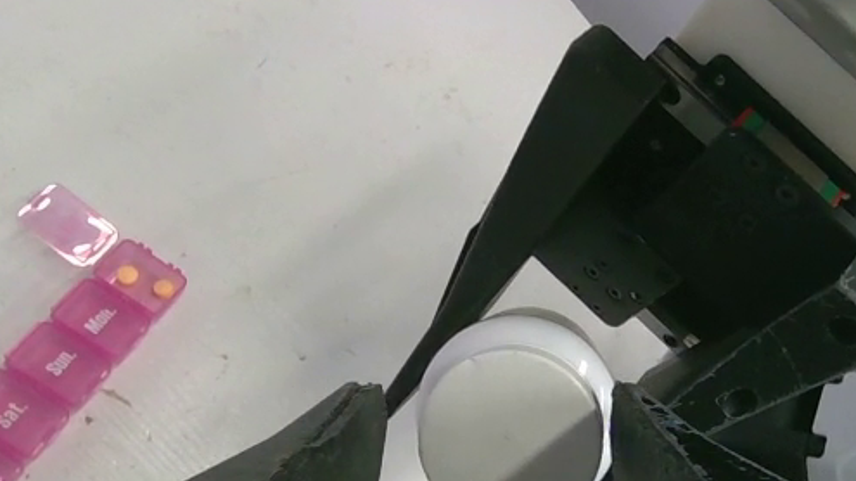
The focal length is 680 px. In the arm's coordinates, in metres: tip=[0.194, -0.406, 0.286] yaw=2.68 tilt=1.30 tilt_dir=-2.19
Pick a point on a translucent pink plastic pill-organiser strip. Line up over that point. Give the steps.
Translucent pink plastic pill-organiser strip: at (18, 409)
Going straight down, the gripper lands at: (494, 395)
Error right in the image ≈ -0.116 m
Error up in the image ≈ 0.032 m (measured in the arm's xy plane; from this camera angle, the point appears below the landing spot)
Image right, in the arm's axes = (cos(yaw), sin(yaw)) = (cos(2.68), sin(2.68)) = (-0.895, 0.445)
Image up, in the arm's axes = (-sin(yaw), cos(yaw)) = (-0.445, -0.895)
Move = error right · image right + error up · image up = -0.116 · (-0.895, 0.445) + 0.032 · (-0.445, -0.895) = (0.090, -0.080) m
New position = tip + move = (0.194, -0.406) + (0.090, -0.080) = (0.284, -0.486) m
Distance to move = √(0.090² + (-0.080)²) = 0.120 m
Lined up already (within 0.02 m)? 0.120 ≥ 0.02, so no
